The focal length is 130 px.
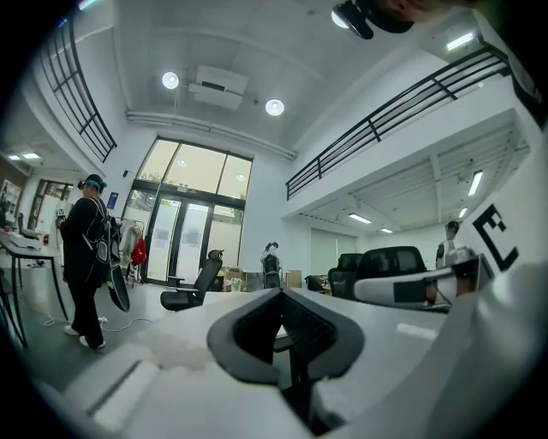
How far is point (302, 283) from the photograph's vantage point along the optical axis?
12.304 ft

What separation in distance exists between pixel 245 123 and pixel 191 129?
5.866 ft

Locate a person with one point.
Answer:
(86,261)

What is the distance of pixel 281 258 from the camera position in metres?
3.702

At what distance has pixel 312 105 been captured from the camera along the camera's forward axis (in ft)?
9.750

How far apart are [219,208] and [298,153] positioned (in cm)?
315.4

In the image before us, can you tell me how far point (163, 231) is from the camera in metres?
2.693

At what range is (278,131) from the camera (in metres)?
4.047

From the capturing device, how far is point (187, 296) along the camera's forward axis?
43.22 inches

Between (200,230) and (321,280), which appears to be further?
(321,280)

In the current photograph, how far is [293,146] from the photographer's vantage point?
13.127 ft

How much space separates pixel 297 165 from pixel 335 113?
1902 millimetres

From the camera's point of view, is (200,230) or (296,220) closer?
(200,230)

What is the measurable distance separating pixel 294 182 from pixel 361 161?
7.703 ft

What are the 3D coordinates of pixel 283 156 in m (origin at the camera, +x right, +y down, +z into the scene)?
(0.232, -2.399, 4.297)

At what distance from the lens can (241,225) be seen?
367.4 centimetres

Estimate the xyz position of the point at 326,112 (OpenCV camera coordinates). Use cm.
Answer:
(134.8, -303.3, 275.4)
